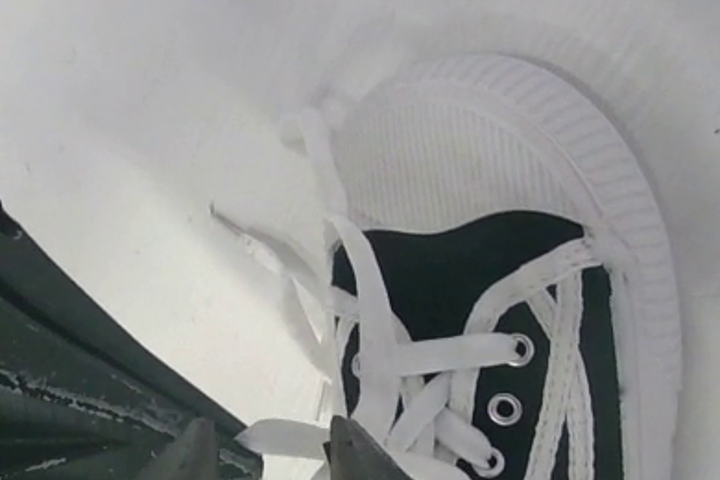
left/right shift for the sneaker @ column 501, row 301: Right 5.9 centimetres
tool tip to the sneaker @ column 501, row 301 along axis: 4.6 centimetres
